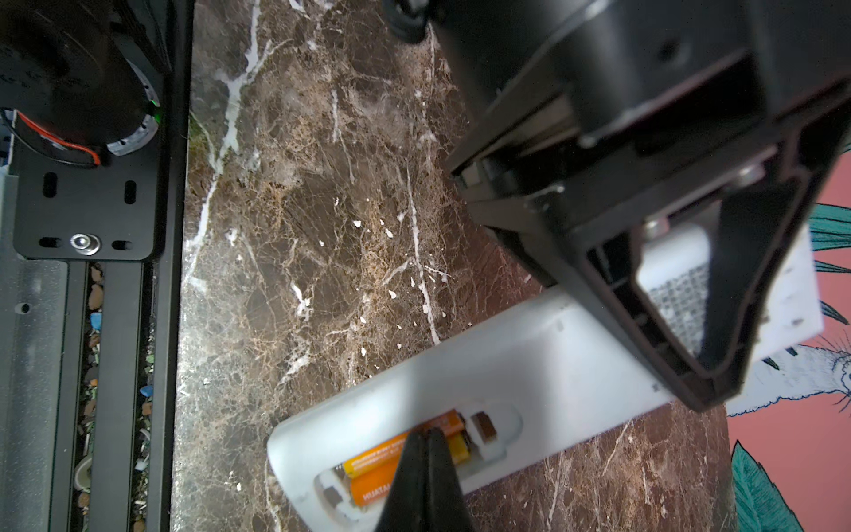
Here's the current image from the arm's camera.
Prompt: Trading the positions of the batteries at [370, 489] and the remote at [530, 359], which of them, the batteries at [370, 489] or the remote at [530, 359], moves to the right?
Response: The batteries

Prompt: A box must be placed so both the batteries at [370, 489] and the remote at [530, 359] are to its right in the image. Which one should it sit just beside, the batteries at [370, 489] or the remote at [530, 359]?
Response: The batteries

